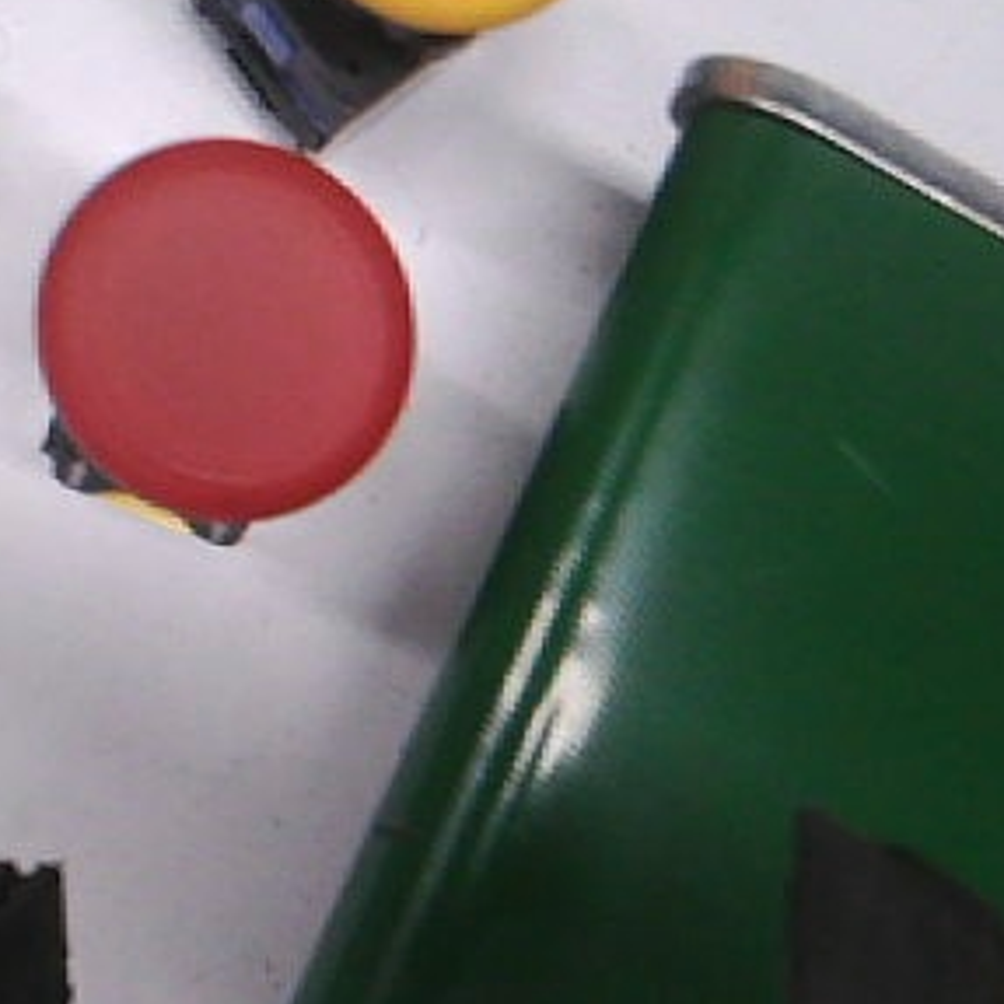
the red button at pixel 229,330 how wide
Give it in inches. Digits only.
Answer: 1.5
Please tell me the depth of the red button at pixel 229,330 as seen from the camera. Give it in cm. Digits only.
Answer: 17.3
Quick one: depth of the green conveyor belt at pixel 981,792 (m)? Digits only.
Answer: 0.199
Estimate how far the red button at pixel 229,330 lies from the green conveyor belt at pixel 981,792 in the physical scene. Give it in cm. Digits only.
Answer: 10.1
